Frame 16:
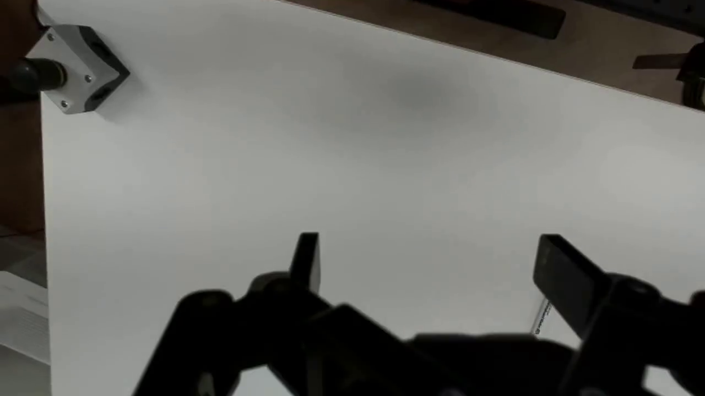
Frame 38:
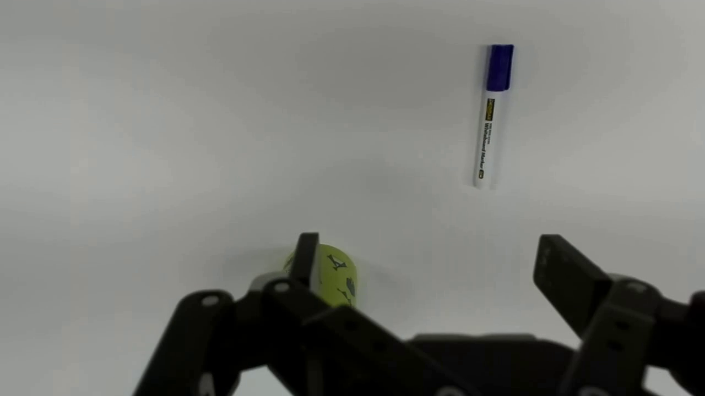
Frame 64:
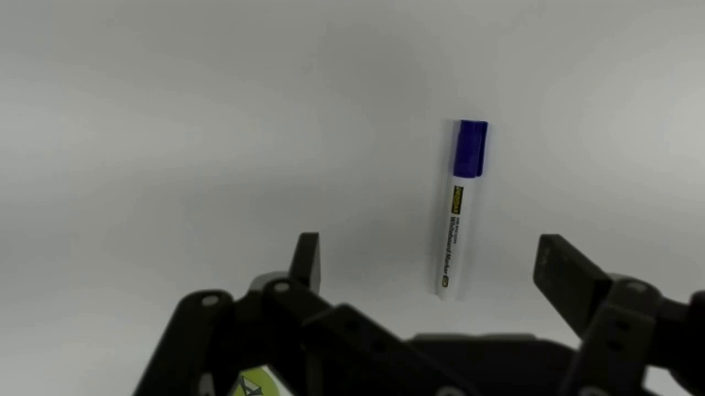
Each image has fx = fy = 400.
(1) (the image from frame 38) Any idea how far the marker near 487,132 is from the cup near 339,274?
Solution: ~19.5 centimeters
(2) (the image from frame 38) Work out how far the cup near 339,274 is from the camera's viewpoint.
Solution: ~39.5 centimeters
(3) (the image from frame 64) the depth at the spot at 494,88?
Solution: ~27.1 centimeters
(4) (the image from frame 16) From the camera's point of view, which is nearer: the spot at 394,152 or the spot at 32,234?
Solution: the spot at 394,152
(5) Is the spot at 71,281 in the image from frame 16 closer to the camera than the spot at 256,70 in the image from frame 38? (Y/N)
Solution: N
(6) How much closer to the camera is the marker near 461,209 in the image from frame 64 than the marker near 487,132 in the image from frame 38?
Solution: 9.2 centimeters
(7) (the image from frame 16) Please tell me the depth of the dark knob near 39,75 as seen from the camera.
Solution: ~45.0 centimeters
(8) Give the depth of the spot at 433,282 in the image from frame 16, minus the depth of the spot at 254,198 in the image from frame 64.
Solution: 27.8 centimeters
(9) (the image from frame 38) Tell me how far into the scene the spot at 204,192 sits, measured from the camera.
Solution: ~41.6 centimeters
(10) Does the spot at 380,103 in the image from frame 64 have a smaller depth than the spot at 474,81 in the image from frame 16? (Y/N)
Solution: Y
